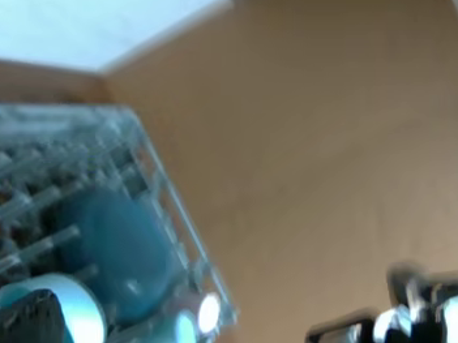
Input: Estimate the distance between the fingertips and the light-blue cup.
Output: 14.5 in
